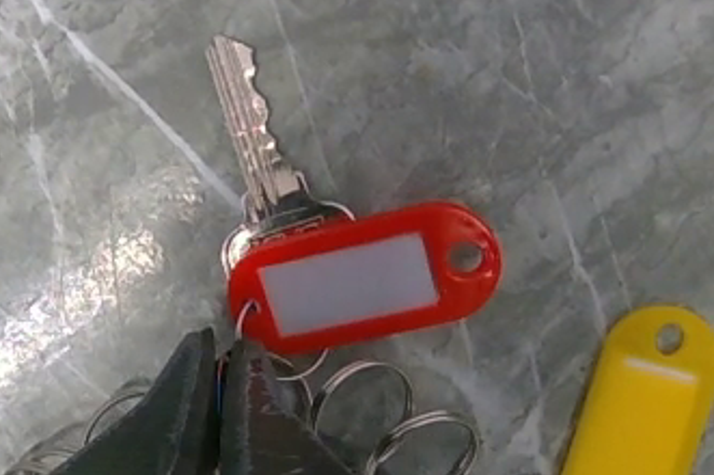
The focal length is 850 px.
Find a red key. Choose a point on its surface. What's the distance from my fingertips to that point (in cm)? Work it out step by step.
Where the fingertips would meet: pixel (229, 352), depth: about 14.9 cm
Red key: pixel (335, 283), depth: about 14.7 cm
Forward = object depth - fingertip depth = 14.7 - 14.9 = -0.2 cm
Right of the fingertips: about 1.9 cm
Down from the fingertips: about -1.2 cm
Total distance = sqrt(forward^2 + right^2 + down^2) = sqrt((-0.2)^2 + 1.9^2 + (-1.2)^2) = 2.3 cm
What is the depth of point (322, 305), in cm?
14.9
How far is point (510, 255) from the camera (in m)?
0.16
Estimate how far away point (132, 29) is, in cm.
15.2
